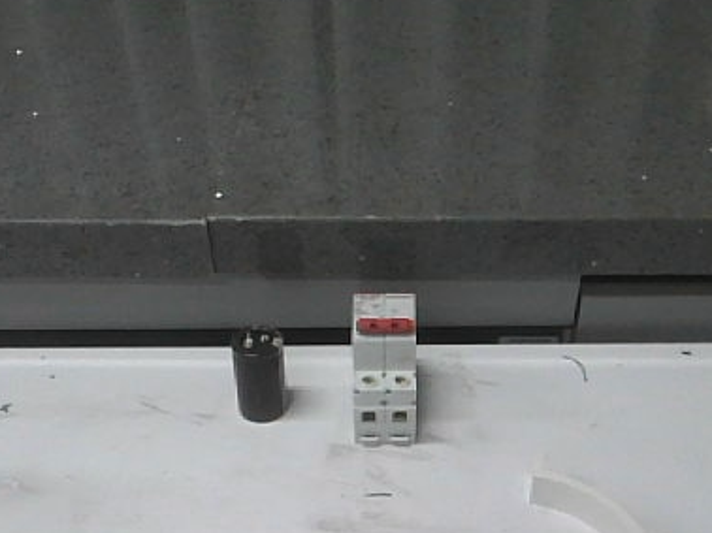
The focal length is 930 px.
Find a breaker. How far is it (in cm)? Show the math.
Pixel: (385, 315)
Edge pixels: (382, 294), (386, 441)
Size in pixels = √((386 − 382)² + (441 − 294)²) = 147 px
Physical size ≈ 8.3 cm
Distance = focal length × physical size ÷ size in pixels = 930 × 8.3 ÷ 147 = 52.5 cm
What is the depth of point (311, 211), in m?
0.548
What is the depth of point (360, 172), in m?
0.584
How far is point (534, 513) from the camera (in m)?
0.493
